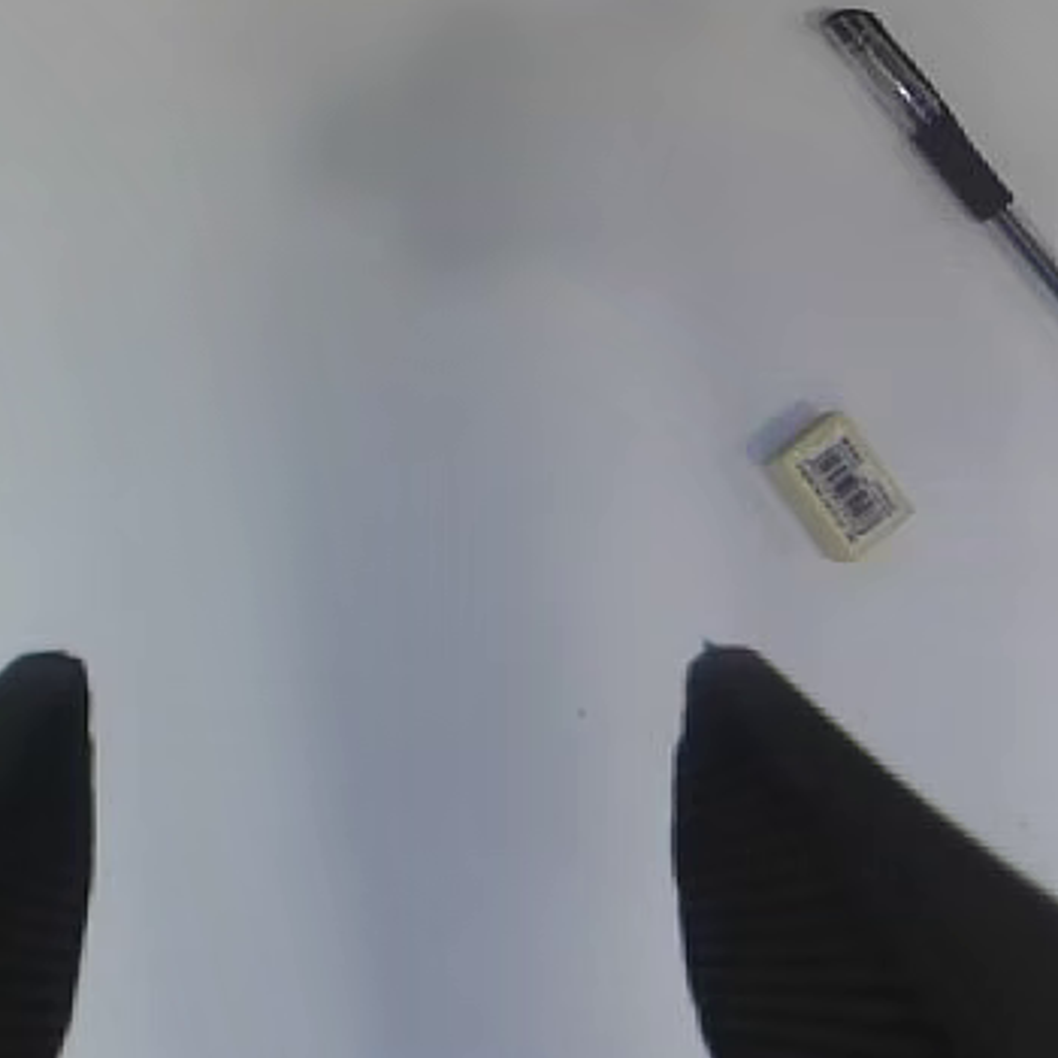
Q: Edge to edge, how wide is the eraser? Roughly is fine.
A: 3 cm.
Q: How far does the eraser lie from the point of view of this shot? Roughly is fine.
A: 37 cm.
